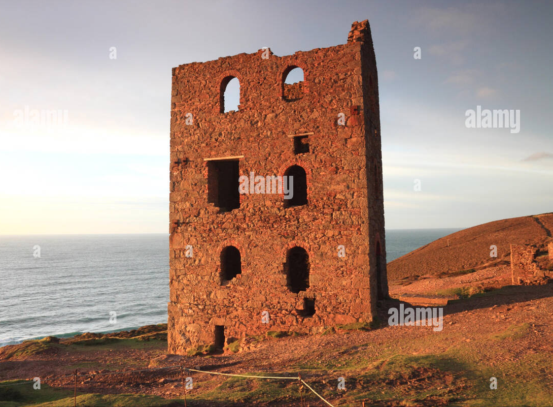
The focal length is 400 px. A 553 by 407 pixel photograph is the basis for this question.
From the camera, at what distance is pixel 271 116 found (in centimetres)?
1543

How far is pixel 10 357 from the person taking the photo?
1829 cm

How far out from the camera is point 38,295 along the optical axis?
5739 centimetres

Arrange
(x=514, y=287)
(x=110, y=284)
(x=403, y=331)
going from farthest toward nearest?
(x=110, y=284) > (x=514, y=287) > (x=403, y=331)

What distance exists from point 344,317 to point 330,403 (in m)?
6.87

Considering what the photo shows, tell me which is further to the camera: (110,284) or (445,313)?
(110,284)

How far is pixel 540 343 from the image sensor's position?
9.99 m

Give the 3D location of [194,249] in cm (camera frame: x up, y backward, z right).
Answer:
(-184, -1592, -330)

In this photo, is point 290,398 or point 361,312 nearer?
point 290,398

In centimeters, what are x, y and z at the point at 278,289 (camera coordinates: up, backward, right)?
(-315, -1464, 6)

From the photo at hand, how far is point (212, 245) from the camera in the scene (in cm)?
1567

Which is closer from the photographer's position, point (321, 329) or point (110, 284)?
point (321, 329)

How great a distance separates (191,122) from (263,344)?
30.1 feet

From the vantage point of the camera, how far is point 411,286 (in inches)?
1261

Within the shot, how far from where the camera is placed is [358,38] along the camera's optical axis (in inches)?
599

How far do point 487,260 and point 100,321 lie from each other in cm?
4143

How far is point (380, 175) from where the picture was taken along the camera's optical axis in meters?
17.7

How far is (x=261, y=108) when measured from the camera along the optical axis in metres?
15.6

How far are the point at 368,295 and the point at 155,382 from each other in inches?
287

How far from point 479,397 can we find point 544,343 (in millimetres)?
3987

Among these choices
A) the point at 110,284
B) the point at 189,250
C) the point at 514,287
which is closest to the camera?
the point at 189,250

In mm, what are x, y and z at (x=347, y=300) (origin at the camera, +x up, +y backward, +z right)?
(-3348, -13884, 2440)

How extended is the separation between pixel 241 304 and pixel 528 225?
181 ft
